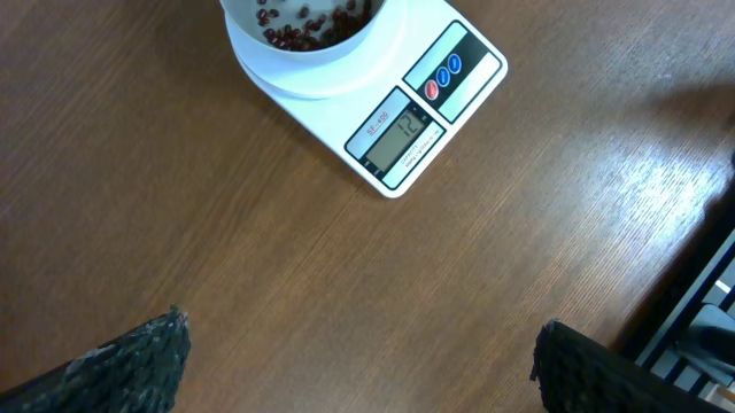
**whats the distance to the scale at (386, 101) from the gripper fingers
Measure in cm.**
24.0 cm.

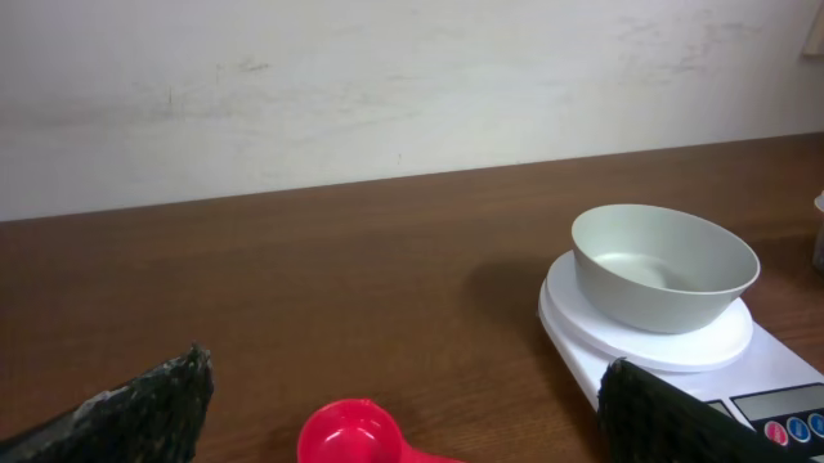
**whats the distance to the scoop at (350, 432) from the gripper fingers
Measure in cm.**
18.3 cm.

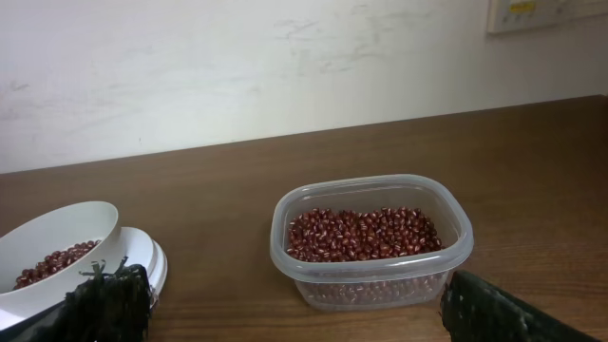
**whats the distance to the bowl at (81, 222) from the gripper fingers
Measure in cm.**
33.8 cm.

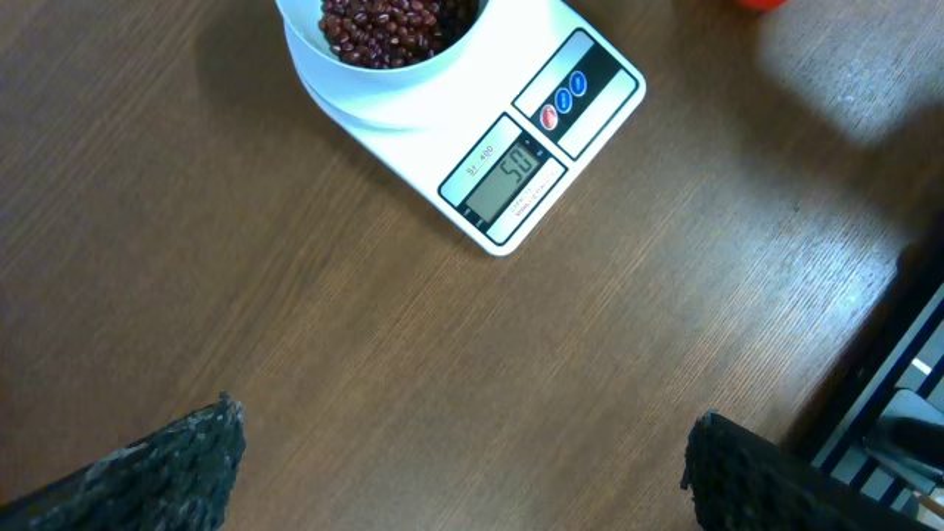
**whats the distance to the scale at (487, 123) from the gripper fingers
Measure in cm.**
24.3 cm.

